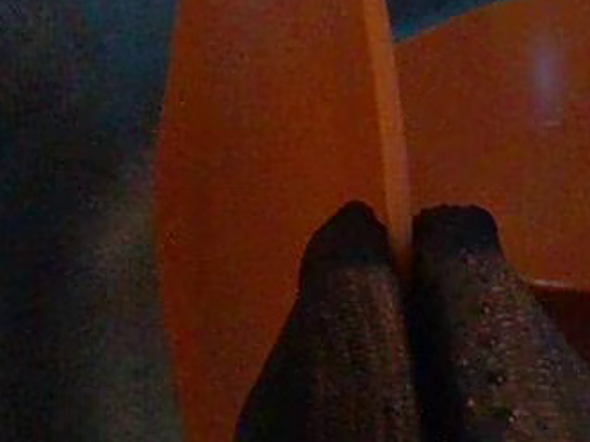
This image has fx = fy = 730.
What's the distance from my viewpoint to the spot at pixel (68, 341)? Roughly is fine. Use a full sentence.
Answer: The camera depth at the spot at pixel (68, 341) is 13 inches.
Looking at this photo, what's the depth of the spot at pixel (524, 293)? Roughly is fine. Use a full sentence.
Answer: The estimated depth of the spot at pixel (524, 293) from the camera is 3 inches.
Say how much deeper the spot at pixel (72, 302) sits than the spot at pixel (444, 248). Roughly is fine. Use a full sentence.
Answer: With the spot at pixel (444, 248) set to zero depth, the spot at pixel (72, 302) sits at 11 inches.
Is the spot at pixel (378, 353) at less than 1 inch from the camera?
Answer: Nope.
